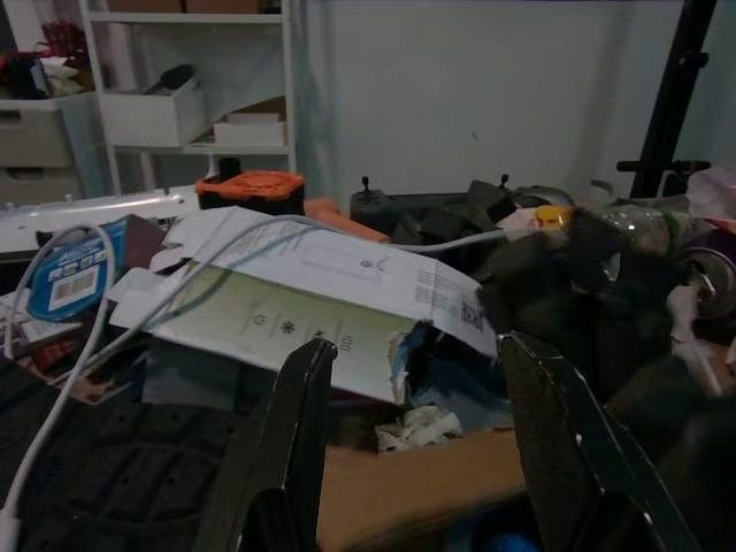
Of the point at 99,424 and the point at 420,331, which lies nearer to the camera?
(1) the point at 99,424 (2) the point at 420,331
(1) the point at 99,424
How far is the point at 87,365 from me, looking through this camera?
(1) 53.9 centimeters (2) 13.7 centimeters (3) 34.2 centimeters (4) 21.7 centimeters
(4) 21.7 centimeters
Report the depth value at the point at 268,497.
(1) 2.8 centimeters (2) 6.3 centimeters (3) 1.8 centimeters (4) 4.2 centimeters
(2) 6.3 centimeters
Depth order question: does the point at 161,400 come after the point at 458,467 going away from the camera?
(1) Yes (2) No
(1) Yes
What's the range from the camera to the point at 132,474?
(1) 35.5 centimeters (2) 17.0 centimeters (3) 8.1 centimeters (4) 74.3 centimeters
(2) 17.0 centimeters
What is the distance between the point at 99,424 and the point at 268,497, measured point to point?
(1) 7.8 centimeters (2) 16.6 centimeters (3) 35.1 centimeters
(2) 16.6 centimeters
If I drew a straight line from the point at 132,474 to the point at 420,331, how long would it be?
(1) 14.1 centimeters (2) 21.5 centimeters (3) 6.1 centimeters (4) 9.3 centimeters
(1) 14.1 centimeters
